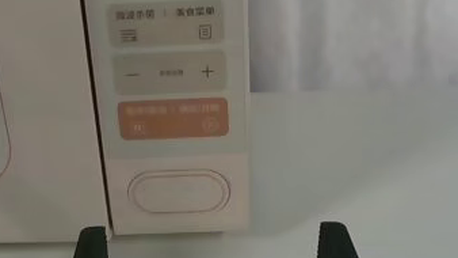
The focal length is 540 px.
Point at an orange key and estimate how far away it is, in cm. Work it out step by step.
Position in the image: (172, 120)
Opposite edges: (119, 120), (228, 116)
Size in the image = √((228 - 119)² + (120 - 116)²) = 109 px
Real size ≈ 5.8 cm
Depth = focal length · real size / size in the image = 540 · 5.8 / 109 = 28.7 cm
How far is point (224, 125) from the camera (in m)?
0.29
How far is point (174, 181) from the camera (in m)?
0.30
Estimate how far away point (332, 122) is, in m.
0.46
